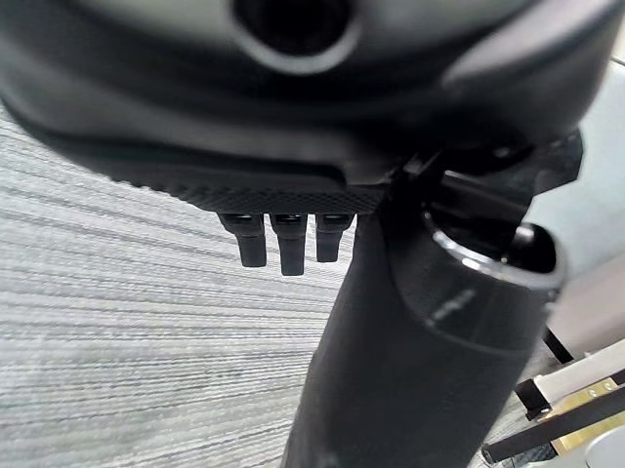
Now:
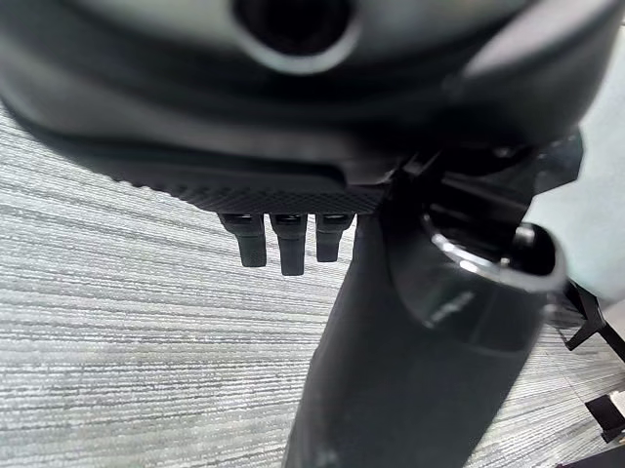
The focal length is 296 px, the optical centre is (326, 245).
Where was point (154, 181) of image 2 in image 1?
on the gripper
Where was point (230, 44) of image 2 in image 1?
on the gripper
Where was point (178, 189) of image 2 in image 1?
on the gripper
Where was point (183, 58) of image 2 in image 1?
on the gripper
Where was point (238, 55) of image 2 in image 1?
on the gripper
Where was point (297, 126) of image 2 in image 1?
on the gripper
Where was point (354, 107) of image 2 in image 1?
on the gripper
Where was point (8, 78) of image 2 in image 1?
on the gripper
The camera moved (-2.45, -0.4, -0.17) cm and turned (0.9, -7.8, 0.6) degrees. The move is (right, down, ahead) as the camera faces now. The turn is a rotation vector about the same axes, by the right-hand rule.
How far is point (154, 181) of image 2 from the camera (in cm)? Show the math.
Same point in image 1: it moves with the camera, so can't triangulate
Depth by eye ~ 6.1 cm
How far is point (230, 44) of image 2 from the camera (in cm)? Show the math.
Same point in image 1: it moves with the camera, so can't triangulate
Depth by eye ~ 4.2 cm
